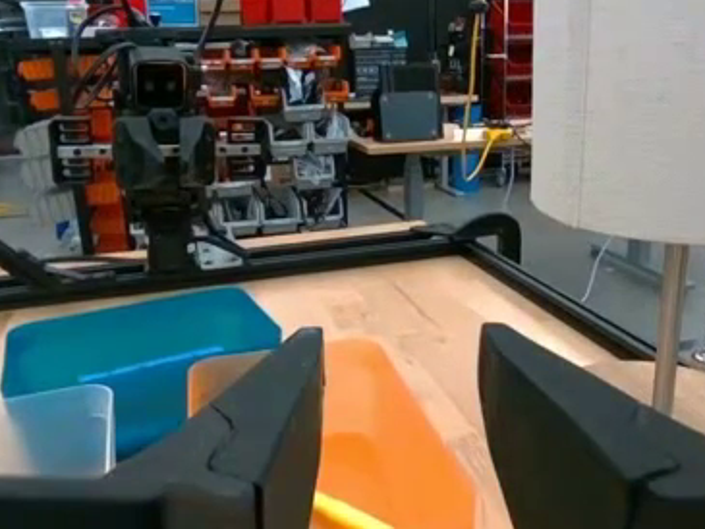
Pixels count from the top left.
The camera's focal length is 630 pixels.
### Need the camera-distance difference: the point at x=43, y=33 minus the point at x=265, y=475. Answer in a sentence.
The range offset of the point at x=43, y=33 beyond the point at x=265, y=475 is 250.8cm.

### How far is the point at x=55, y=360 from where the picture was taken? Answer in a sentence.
Along the camera's viewing axis, the point at x=55, y=360 is 48.4cm out.

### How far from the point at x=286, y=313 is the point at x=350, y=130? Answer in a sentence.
The actual distance between the point at x=350, y=130 and the point at x=286, y=313 is close to 184.6cm.

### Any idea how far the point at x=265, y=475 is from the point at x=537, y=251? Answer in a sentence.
The estimated distance from the point at x=537, y=251 to the point at x=265, y=475 is 347.6cm.

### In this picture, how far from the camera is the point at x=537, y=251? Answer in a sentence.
In this image, the depth of the point at x=537, y=251 is roughly 338.8cm.

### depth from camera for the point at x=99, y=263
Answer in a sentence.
In camera coordinates, the point at x=99, y=263 has a depth of 77.1cm.

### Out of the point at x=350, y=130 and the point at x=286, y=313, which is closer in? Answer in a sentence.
Looking at the point at x=350, y=130 and the point at x=286, y=313, what sits nearer the lens is the point at x=286, y=313.

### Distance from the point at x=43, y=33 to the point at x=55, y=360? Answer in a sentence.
Measured in 3D, the distance from the point at x=55, y=360 to the point at x=43, y=33 is 257.2cm.

